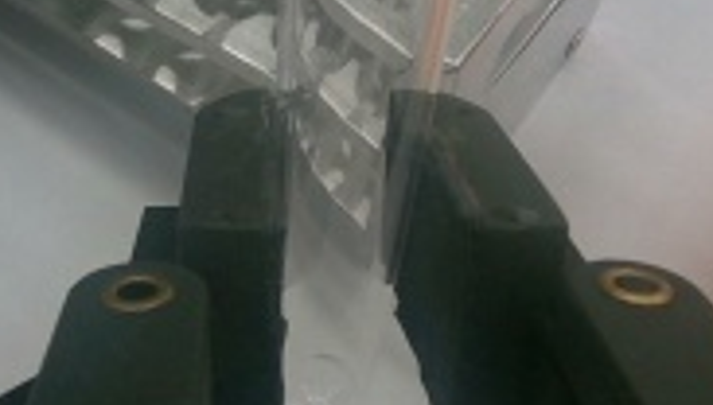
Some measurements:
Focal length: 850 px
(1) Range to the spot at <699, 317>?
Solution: 73 mm
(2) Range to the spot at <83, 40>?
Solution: 219 mm
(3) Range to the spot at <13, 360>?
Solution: 186 mm
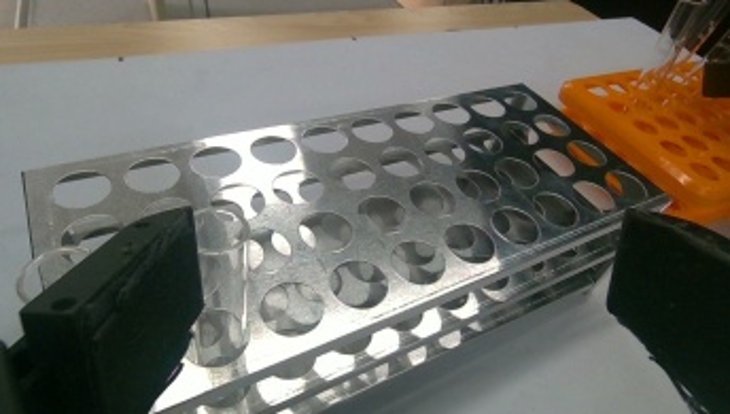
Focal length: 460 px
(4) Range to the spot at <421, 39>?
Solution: 453 mm
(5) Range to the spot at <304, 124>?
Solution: 202 mm
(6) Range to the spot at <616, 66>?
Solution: 485 mm
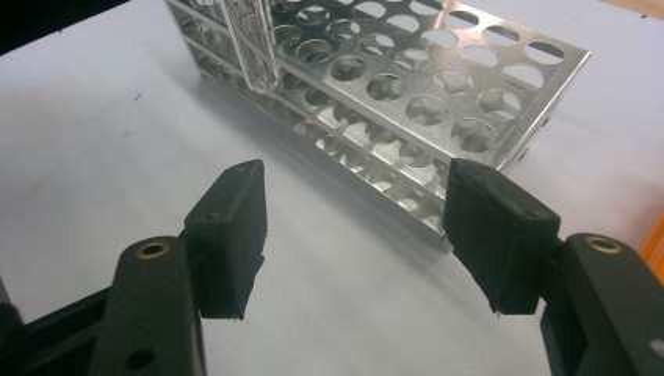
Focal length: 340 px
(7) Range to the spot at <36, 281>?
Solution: 196 mm
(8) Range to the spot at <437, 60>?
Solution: 169 mm
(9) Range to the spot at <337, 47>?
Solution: 179 mm
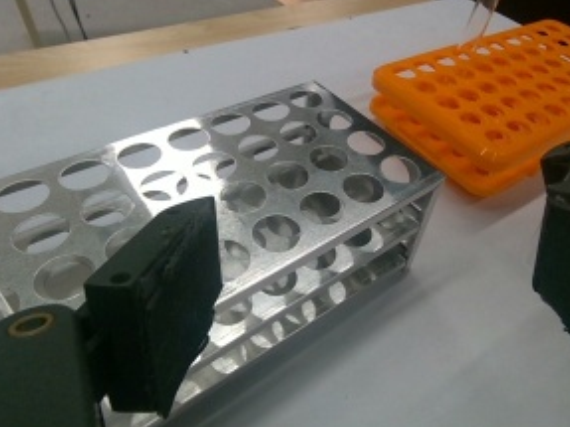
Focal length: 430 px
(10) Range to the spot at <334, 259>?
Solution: 198 mm
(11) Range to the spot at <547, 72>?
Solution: 332 mm
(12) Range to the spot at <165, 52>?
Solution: 460 mm
